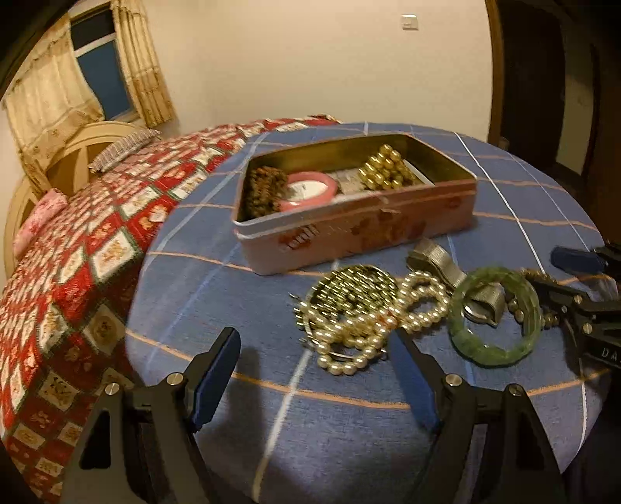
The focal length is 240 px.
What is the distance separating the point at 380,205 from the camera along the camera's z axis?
15.6cm

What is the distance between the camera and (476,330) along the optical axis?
0.120m

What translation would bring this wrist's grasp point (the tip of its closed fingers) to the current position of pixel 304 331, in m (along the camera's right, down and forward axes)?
(-0.005, 0.003, 0.006)

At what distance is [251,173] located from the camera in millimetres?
246

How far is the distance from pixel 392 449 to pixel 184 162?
0.586 metres

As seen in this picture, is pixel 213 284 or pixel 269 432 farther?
pixel 213 284

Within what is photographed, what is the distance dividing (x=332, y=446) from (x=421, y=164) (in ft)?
0.945

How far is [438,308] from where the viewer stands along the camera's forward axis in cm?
12.4

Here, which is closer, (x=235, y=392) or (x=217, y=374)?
(x=217, y=374)

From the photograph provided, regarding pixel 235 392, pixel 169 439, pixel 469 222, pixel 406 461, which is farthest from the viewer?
pixel 469 222

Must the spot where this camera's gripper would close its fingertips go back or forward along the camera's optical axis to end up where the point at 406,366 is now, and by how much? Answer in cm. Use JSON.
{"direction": "back", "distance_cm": 4.3}

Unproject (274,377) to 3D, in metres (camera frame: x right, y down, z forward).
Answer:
(-0.020, 0.058, 0.114)

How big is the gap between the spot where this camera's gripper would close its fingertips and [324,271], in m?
0.056

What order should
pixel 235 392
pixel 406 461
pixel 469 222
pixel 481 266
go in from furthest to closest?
pixel 469 222 → pixel 481 266 → pixel 235 392 → pixel 406 461

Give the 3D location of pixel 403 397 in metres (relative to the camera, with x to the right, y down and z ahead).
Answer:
(0.044, 0.064, 0.098)

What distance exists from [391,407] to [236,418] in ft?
0.249

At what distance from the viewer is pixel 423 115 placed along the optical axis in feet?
3.504

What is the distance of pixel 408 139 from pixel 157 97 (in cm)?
233.1

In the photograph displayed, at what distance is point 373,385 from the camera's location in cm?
10.6

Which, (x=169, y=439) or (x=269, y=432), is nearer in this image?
(x=169, y=439)

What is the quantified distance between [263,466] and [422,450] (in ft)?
0.241

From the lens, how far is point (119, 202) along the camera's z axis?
1.256 ft

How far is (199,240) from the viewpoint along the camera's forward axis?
8.63 inches

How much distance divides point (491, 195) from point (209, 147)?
57.1 cm

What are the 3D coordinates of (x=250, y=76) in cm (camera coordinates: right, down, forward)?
(-51.5, -156.8, 144.1)

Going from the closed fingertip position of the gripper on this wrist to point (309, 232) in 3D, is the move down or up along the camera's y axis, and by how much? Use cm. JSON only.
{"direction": "up", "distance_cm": 5.9}

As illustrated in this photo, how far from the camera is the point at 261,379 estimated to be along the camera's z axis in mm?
113
